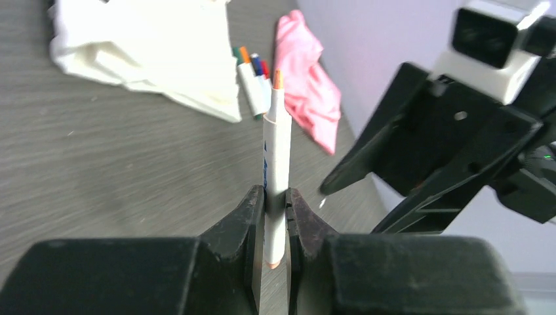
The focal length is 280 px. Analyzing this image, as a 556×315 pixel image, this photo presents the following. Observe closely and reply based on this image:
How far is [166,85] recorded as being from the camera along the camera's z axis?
31.0 cm

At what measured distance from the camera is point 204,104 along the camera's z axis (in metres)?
0.351

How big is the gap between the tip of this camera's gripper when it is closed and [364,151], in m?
0.094

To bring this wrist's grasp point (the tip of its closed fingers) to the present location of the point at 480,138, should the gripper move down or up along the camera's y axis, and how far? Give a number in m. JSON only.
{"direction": "up", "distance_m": 0.031}

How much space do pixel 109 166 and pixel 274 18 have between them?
1.599ft

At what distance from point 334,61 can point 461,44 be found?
57.4cm

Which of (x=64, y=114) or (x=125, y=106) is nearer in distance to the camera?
(x=64, y=114)

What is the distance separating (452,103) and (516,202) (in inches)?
5.31

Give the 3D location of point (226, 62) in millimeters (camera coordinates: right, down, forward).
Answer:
(-70, -132, 385)

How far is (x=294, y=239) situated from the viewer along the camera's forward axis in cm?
8.2

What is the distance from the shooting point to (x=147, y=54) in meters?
0.286

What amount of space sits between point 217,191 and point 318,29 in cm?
58.9

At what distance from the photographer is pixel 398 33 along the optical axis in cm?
65.7

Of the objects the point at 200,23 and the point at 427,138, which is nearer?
the point at 427,138

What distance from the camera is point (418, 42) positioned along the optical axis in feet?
2.099

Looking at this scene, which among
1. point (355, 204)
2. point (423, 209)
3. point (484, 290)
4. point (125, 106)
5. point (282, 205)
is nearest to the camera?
point (484, 290)

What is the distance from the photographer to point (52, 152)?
0.224 meters

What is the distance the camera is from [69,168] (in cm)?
23.0

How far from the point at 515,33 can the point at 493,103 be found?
4.3 cm

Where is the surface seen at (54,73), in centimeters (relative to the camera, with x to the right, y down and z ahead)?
(-19.5, -7.5, 24.3)

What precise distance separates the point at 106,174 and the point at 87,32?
12.2 centimetres

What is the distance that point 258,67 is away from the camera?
1.536ft

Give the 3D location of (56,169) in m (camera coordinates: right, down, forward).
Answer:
(-0.176, 0.008, 0.223)

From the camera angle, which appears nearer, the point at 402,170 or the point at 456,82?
the point at 456,82

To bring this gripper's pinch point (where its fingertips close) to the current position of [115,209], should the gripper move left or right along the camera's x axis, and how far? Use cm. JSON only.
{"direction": "left", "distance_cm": 14.0}

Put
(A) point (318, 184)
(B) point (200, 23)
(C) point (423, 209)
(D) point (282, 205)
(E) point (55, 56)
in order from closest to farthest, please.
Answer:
1. (D) point (282, 205)
2. (C) point (423, 209)
3. (E) point (55, 56)
4. (B) point (200, 23)
5. (A) point (318, 184)

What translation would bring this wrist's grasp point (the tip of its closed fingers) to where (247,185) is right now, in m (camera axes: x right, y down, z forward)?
(-0.038, 0.017, 0.230)
